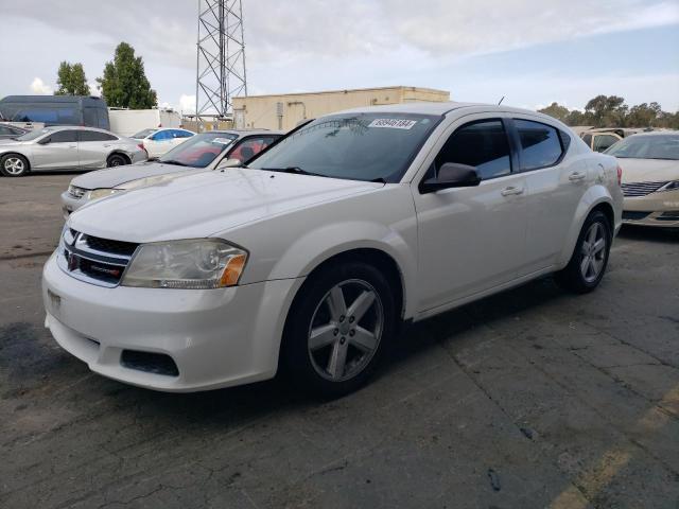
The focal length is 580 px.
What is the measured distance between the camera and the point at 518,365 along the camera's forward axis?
368cm

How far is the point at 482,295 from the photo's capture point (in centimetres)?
400

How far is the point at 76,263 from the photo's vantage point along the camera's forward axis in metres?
3.02

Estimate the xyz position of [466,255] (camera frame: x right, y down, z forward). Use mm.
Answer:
(811, 3, 3738)

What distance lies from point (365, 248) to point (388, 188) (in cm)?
43

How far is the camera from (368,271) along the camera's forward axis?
3.14m

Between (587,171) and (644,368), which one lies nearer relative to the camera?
(644,368)

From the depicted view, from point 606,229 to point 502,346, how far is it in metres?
2.03

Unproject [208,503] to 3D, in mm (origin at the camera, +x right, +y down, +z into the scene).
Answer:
(-519, 985, 2314)

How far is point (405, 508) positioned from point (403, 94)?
82.2 feet

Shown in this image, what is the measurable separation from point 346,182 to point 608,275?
12.4ft

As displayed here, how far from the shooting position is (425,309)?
3584 mm

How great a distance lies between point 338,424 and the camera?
292cm

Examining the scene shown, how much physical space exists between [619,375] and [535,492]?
4.81 feet

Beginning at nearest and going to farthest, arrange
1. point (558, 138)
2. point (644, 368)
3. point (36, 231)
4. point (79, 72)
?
point (644, 368), point (558, 138), point (36, 231), point (79, 72)

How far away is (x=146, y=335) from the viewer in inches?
103

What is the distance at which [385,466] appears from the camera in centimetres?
257

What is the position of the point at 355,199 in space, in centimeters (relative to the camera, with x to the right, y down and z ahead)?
(9, -30, 316)

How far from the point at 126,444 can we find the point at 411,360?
1791 mm

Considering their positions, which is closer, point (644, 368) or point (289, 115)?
point (644, 368)

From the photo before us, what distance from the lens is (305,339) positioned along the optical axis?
9.52 ft

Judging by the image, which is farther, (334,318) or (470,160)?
(470,160)

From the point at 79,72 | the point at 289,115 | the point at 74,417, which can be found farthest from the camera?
the point at 79,72
